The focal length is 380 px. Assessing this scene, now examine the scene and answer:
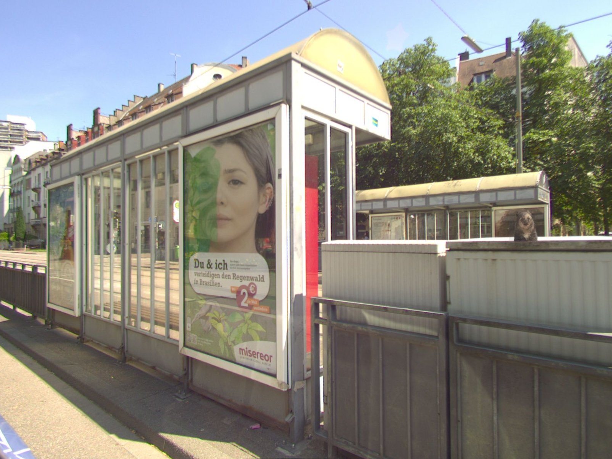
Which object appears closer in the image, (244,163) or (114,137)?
(244,163)

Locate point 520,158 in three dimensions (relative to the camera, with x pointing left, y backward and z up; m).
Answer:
(-9.89, -17.94, 3.19)

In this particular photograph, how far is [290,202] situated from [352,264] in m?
0.80

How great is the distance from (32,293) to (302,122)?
20.9 feet

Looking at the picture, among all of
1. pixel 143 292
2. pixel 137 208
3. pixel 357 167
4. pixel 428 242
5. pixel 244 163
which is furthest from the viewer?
pixel 143 292

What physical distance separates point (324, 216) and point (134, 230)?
7.24 feet

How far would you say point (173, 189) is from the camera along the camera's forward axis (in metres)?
3.66

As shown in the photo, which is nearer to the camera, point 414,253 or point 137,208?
point 414,253

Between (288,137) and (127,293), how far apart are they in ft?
31.8

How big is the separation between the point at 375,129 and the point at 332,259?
1.29 meters

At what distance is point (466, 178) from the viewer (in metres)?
10.3

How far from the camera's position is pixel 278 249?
259 centimetres

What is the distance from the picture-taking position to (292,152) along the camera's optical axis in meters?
2.52

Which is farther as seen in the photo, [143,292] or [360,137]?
[143,292]

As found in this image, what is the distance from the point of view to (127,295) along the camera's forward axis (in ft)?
33.3

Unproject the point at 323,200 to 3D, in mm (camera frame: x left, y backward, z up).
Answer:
(-122, -2802, 208)

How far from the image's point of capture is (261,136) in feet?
8.96

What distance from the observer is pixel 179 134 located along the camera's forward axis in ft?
10.5

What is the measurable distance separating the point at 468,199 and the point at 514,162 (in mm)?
12611

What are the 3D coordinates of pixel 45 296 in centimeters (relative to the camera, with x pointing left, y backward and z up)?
(412, -590, -103)

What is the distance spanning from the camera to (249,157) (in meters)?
2.77

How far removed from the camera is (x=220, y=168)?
2.97 m

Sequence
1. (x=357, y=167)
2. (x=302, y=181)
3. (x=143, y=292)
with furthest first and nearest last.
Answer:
(x=143, y=292), (x=357, y=167), (x=302, y=181)
